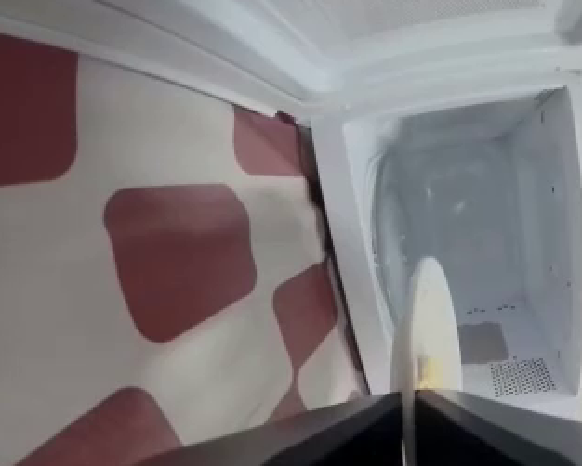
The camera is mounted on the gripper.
| measured depth of the spot at <460, 56> | 12.4 cm |
| 3D distance between the spot at <460, 56> and the spot at <170, 383> | 21.9 cm |
| the spot at <343, 368> depth estimate | 24.4 cm |
| 3D distance between the spot at <277, 262> and the spot at <294, 78> | 11.6 cm |
| Distance (the spot at <566, 65>, the spot at <343, 368>) | 30.3 cm |
| depth reading for the spot at <566, 65> | 10.7 cm |
| the spot at <294, 78> depth (from camera) | 14.8 cm |
| extra depth of the spot at <277, 262> over the spot at <170, 383> | 8.1 cm |
